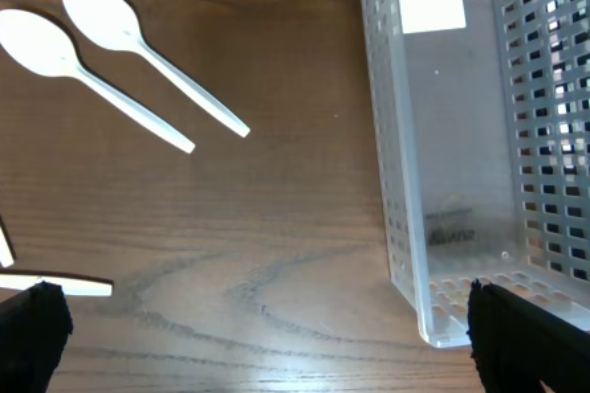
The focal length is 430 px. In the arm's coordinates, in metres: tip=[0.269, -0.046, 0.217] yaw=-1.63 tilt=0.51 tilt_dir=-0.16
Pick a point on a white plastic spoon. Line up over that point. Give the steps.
White plastic spoon: pixel (35, 40)
Where the gripper would land: (245, 215)
Error right in the image ≈ -0.156 m
Error up in the image ≈ 0.128 m
Image right, in the arm's axes = (cos(yaw), sin(yaw)) = (cos(-1.63), sin(-1.63)) = (-0.059, -0.998)
Image up, in the arm's axes = (-sin(yaw), cos(yaw)) = (0.998, -0.059)
Move = error right × image right + error up × image up = -0.156 × (-0.059, -0.998) + 0.128 × (0.998, -0.059) = (0.137, 0.148) m
Goal = tip + move = (0.269, -0.046) + (0.137, 0.148) = (0.406, 0.102) m
Distance to move = √(0.137² + 0.148²) = 0.202 m
Lined up before the move (within 0.02 m)? 0.202 ≥ 0.02, so no
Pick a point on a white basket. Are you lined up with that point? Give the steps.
White basket: pixel (505, 187)
Where the gripper would land: (245, 215)
Error right in the image ≈ 0.201 m
Error up in the image ≈ 0.022 m
Image right, in the arm's axes = (cos(yaw), sin(yaw)) = (cos(-1.63), sin(-1.63)) = (-0.059, -0.998)
Image up, in the arm's axes = (-sin(yaw), cos(yaw)) = (0.998, -0.059)
Move = error right × image right + error up × image up = 0.201 × (-0.059, -0.998) + 0.022 × (0.998, -0.059) = (0.010, -0.202) m
Goal = tip + move = (0.269, -0.046) + (0.010, -0.202) = (0.279, -0.248) m
Distance to move = √(0.010² + (-0.202)²) = 0.202 m
Lined up (within 0.02 m)? 0.202 ≥ 0.02, so no
